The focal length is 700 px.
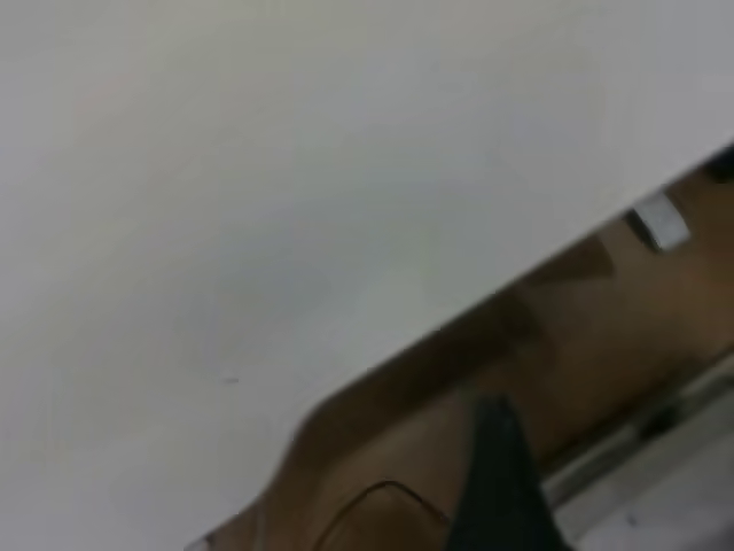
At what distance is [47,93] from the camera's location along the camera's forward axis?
1.344 feet

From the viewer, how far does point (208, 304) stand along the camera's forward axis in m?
0.372

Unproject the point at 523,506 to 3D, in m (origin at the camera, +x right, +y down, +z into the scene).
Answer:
(0.019, 0.028, 0.090)

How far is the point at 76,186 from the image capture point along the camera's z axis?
1.285ft

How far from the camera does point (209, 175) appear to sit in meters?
0.396

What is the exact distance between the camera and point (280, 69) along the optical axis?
16.48 inches

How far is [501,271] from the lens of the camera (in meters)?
0.383

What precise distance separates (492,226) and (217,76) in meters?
0.184

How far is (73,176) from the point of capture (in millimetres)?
394

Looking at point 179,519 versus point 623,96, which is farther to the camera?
point 623,96

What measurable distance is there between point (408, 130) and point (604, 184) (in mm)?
116

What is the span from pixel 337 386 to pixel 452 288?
81 millimetres

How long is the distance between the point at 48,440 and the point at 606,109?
0.353m

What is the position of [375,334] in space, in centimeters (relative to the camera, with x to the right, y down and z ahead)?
(0.1, 2.7, 36.9)

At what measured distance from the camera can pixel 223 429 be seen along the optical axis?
1.154ft

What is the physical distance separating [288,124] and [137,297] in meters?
0.130

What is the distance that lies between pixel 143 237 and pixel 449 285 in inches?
6.60

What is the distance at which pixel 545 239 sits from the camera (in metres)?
0.390

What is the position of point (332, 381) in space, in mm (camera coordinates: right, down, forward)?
(-22, 51, 361)

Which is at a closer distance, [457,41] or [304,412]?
[304,412]
